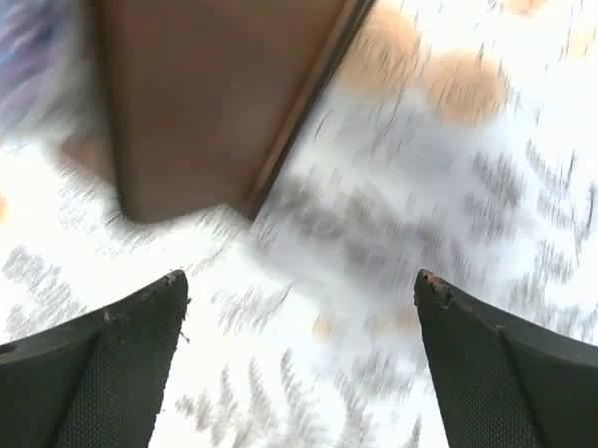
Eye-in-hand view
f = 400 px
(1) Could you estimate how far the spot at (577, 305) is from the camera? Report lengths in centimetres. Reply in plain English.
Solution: From the lens, the spot at (577, 305) is about 15.8 cm away.
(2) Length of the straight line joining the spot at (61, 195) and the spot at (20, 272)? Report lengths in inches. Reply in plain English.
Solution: Between the spot at (61, 195) and the spot at (20, 272), the distance is 2.7 in.
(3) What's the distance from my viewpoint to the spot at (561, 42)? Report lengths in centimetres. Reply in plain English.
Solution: The distance from the camera to the spot at (561, 42) is 14.4 cm.
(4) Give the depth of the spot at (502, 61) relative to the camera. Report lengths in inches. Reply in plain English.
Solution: The distance between the lens and the spot at (502, 61) is 6.0 in.
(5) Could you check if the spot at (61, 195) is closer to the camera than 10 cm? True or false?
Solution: false
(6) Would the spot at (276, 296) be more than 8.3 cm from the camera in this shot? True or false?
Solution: true
